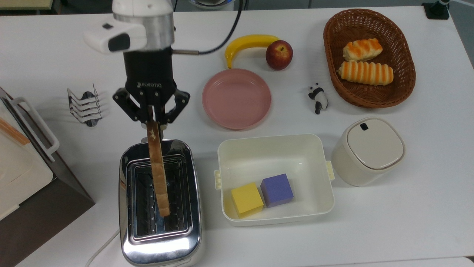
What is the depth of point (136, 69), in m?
0.507
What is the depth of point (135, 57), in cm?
49.7
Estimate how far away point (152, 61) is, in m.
0.503
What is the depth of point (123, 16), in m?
0.461
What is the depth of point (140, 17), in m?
0.459
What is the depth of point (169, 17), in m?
0.484
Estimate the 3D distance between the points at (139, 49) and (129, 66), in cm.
3.3
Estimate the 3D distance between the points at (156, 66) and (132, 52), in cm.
4.2
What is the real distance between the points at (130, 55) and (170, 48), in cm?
6.5
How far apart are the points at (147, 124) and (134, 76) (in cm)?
10.1
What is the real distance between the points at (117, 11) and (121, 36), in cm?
4.1
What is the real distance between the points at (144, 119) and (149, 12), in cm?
19.2
